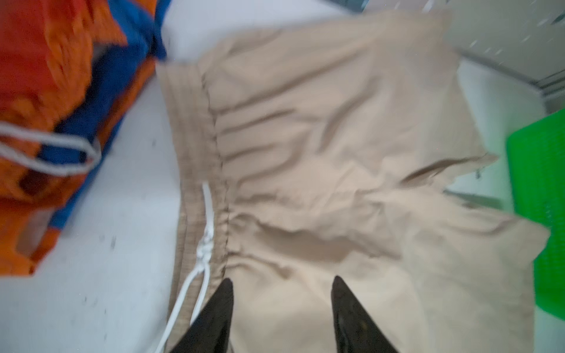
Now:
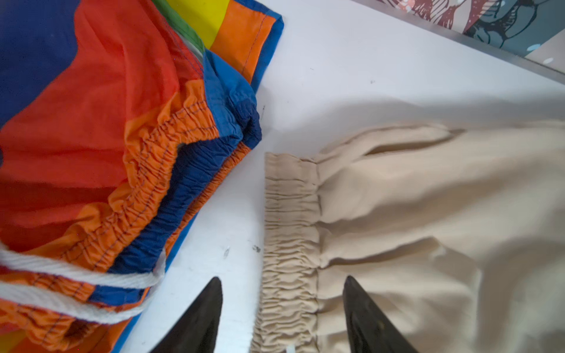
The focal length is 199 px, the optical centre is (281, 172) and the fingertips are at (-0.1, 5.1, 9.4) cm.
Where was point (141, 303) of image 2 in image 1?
[83, 165]
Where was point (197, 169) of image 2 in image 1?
[115, 72]
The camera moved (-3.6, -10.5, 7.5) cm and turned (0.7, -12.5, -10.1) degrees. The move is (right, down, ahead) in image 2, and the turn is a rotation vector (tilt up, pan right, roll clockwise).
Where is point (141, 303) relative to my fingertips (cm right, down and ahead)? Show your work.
Same point in image 1: (83, 165)
Lens distortion: small
Without the rotation = (83, 165) rotated by (-0.7, 12.5, 10.1) degrees = (158, 143)
Disparity in y = 143 - 303 = -160 px
Pixels from centre = 143 - 172 = -29 px
Depth = (focal length * move down - pixels from centre * move ahead) / disparity = (199 * (-10.5) - (-29) * 7.5) / (-160) = (-2089.5 - (-217.5)) / (-160) = -1872 / (-160) = 11.7 cm
Right of the camera: about -8.3 cm
Down from the camera: about 7.2 cm
From the fingertips = (right, down, depth) - fingertips = (-8.3, 7.2, 11.7) - (-0.1, 5.1, 9.4) = (-8.2, 2.1, 2.3) cm
Between the fingers? no
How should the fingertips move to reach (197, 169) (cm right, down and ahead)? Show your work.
Same point in image 1: (115, 72)
Lens distortion: small, but non-square pixels can throw off triangulation
Estimated depth: about 13.9 cm
Right of the camera = (x - centre x) * depth / focal length = (197 - 281) * 13.9 / 199 = -5.9 cm
Down from the camera = (y - centre y) * depth / focal length = (169 - 172) * 13.9 / 199 = -0.2 cm
From the fingertips = (right, down, depth) - fingertips = (-5.9, -0.2, 13.9) - (-0.1, 5.1, 9.4) = (-5.8, -5.3, 4.5) cm
Between the fingers? no
